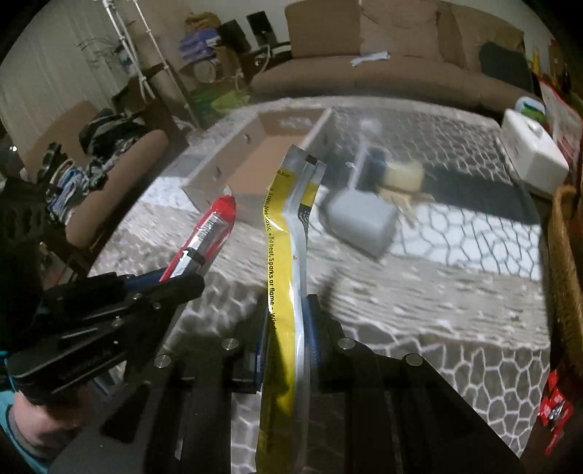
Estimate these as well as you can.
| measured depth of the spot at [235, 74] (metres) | 1.200 |
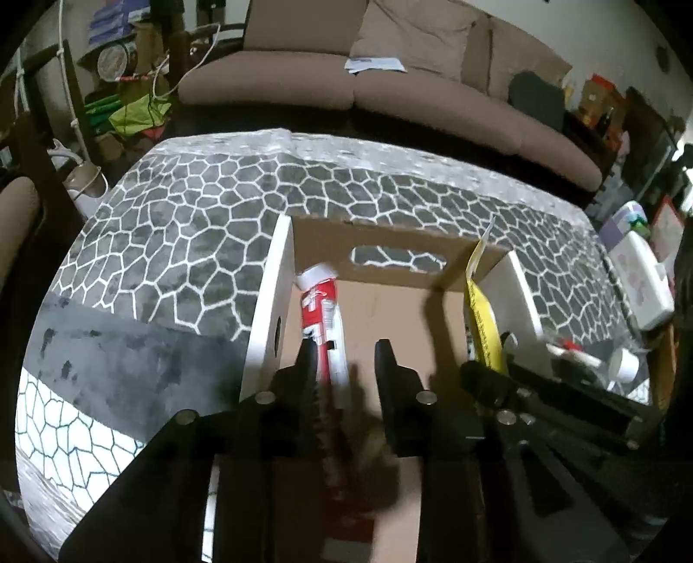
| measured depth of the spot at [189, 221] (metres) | 0.236 |
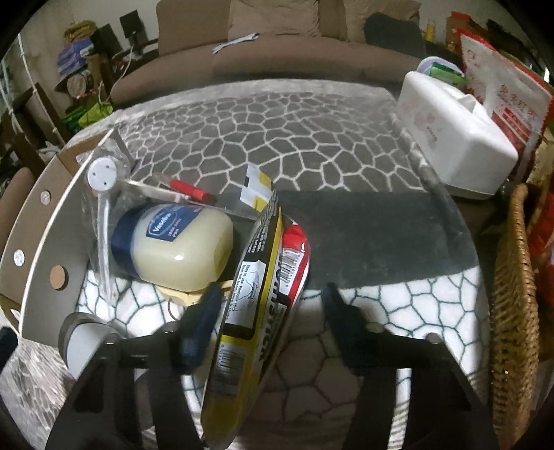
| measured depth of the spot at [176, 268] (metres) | 0.115 |
